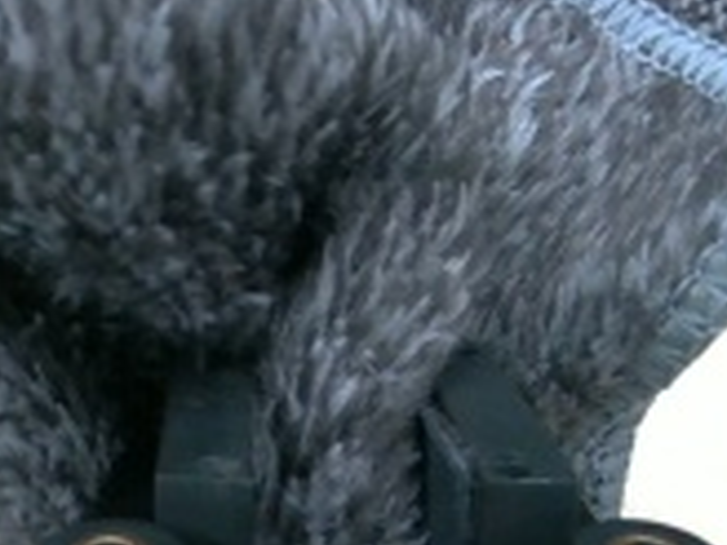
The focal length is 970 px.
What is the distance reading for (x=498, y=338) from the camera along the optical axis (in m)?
0.102

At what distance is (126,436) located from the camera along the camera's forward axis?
0.287 feet

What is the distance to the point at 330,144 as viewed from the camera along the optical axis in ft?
0.284

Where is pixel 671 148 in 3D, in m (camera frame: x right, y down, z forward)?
(0.035, -0.014, 0.119)

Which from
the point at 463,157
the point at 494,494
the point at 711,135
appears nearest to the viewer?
the point at 494,494

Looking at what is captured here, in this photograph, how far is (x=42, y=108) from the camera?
0.260 feet

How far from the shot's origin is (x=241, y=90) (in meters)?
0.084

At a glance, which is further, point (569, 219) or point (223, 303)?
point (569, 219)

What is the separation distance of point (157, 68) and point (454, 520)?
0.045 m

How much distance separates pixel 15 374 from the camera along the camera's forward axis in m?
0.081

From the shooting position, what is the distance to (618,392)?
0.111 meters

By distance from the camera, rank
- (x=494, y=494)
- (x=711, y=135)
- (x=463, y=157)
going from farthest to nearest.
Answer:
(x=711, y=135)
(x=463, y=157)
(x=494, y=494)

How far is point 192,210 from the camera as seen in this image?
0.085 metres

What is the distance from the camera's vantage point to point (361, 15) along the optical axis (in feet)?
0.289

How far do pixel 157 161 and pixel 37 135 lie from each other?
1.0 centimetres

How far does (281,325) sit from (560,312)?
0.112ft

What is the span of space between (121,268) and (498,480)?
38 millimetres

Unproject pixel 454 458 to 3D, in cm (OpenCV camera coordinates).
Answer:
(0.7, 1.5, 7.9)

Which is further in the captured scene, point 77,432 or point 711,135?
point 711,135

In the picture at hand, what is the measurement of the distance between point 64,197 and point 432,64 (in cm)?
3.7

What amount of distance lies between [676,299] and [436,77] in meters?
0.041

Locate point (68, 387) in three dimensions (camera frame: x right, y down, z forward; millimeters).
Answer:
(-27, 10, 84)

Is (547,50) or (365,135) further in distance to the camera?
(547,50)
